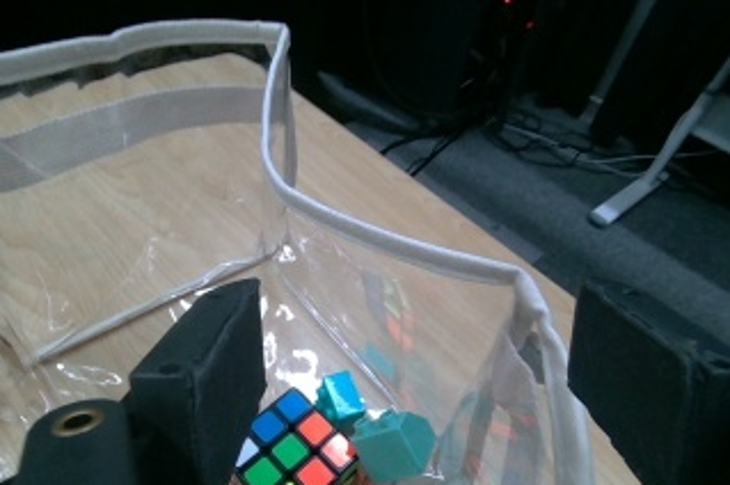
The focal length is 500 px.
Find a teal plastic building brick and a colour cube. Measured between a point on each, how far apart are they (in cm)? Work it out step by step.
Teal plastic building brick: pixel (394, 440), depth ≈ 25.9 cm
Colour cube: pixel (296, 460), depth ≈ 25.8 cm
Offset across the image ≈ 5.2 cm
Depth offset = 25.9 - 25.8 = 0.1 cm
Straight-line distance = √(offset across the image² + depth offset²) = √(5.2² + 0.1²) = 5.2 cm
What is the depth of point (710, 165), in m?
1.761
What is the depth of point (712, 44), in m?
1.585
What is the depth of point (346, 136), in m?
0.569
